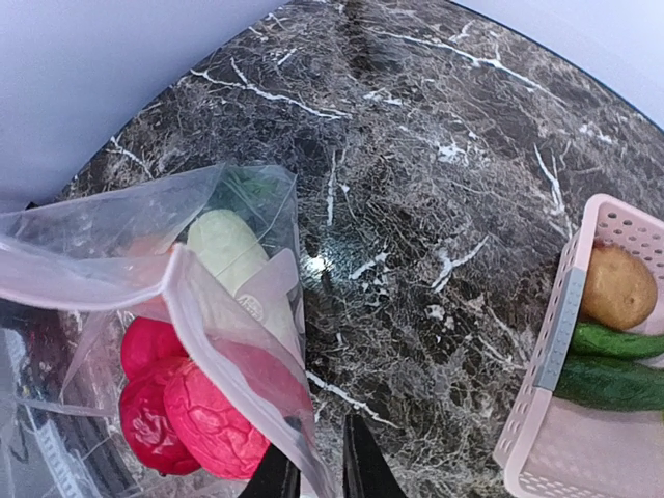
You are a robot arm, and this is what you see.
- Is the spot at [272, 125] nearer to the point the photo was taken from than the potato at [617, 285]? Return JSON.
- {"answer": false}
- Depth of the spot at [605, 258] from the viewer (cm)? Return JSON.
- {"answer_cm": 20.7}
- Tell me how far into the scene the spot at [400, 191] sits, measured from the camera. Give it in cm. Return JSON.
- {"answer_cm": 32.4}
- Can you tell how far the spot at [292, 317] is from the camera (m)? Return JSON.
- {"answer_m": 0.286}
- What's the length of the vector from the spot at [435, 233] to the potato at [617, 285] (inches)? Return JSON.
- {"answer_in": 6.4}
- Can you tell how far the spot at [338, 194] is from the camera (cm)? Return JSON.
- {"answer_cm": 33.7}
